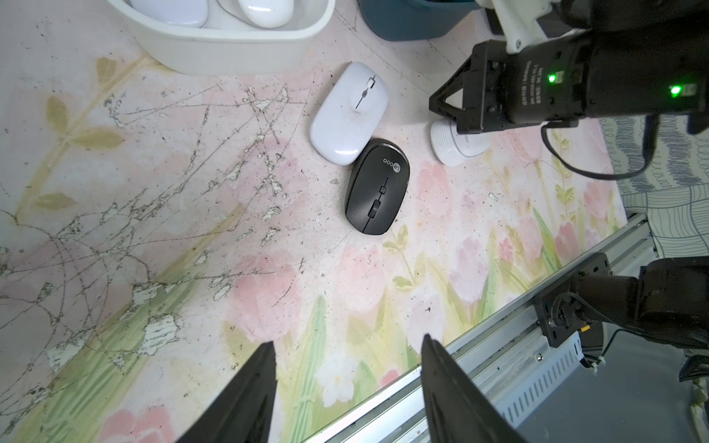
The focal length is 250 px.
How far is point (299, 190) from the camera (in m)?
0.241
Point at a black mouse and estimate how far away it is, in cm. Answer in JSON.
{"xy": [380, 170], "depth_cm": 24.4}
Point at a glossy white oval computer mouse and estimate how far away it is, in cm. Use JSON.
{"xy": [180, 17], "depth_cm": 20.1}
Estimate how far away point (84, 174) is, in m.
0.180
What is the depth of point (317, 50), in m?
0.266
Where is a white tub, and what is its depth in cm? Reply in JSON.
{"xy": [271, 56], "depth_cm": 20.9}
